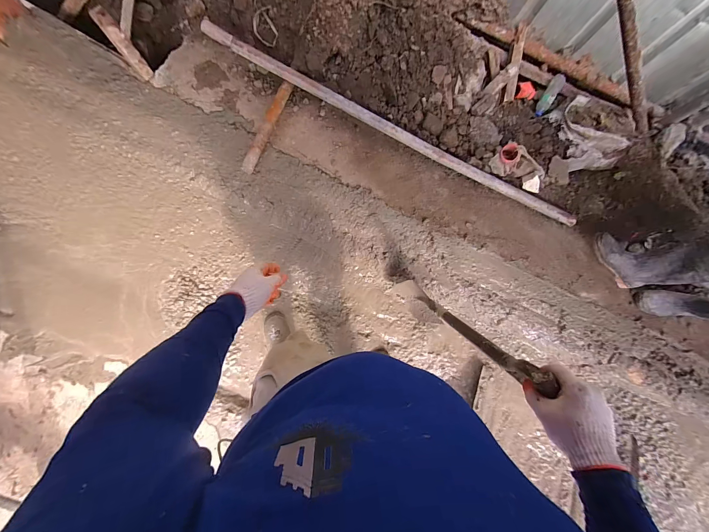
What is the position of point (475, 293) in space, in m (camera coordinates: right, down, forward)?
(0.527, 0.122, 1.313)

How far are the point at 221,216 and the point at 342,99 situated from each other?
0.730 meters

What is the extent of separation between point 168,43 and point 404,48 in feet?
4.065

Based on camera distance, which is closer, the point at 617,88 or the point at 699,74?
the point at 699,74

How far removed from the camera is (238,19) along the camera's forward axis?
1.341m

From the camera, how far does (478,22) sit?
1.313m

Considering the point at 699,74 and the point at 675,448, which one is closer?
the point at 699,74

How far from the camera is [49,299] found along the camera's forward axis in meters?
1.184

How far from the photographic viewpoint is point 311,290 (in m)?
1.390

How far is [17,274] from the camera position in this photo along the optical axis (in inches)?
46.19

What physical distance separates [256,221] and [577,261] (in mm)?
1460

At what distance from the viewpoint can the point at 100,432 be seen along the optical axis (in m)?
0.261

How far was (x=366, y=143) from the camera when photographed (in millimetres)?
1366

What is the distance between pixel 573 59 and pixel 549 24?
0.634 feet

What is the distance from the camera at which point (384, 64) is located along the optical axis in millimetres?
1277

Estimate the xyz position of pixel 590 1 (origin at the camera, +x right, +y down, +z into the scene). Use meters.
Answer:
(0.863, -0.969, 1.105)

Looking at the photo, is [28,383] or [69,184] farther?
[69,184]

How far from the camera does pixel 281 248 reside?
1389 mm

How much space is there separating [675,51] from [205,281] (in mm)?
2002

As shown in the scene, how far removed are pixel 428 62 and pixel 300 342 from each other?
1.246 metres

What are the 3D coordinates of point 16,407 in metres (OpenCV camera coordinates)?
(-1.242, 0.521, 1.108)
